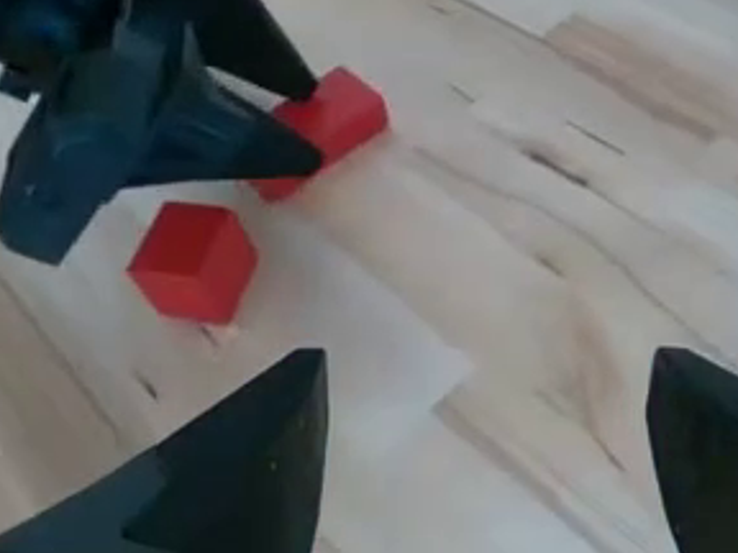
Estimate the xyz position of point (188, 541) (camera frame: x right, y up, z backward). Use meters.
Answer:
(-0.013, -0.019, -0.062)

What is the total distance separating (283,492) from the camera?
86 millimetres

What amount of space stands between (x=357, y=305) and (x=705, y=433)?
21.2 cm

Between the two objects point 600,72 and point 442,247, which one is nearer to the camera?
point 442,247

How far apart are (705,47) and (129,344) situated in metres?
0.254

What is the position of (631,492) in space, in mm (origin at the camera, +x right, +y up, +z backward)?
(75, -62, -238)

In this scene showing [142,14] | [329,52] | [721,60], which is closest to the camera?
[142,14]

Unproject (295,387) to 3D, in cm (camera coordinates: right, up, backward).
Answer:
(-0.8, -1.2, -9.4)

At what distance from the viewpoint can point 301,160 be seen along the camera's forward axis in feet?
1.050

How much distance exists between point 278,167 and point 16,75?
93mm

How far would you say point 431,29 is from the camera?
1.232 feet

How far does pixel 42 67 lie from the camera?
0.272 meters

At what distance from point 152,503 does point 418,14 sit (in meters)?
0.347

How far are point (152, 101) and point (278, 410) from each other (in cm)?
19.0

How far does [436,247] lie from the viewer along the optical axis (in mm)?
303

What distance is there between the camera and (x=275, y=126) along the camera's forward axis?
310mm

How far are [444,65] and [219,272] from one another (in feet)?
0.466

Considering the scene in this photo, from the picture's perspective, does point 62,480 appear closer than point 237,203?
Yes

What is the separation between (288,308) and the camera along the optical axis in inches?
11.81

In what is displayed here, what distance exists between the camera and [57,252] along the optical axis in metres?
0.249

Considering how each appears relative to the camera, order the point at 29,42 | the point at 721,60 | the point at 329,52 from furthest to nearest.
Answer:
the point at 329,52, the point at 721,60, the point at 29,42

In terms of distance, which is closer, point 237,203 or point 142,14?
point 142,14

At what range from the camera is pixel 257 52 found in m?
0.336
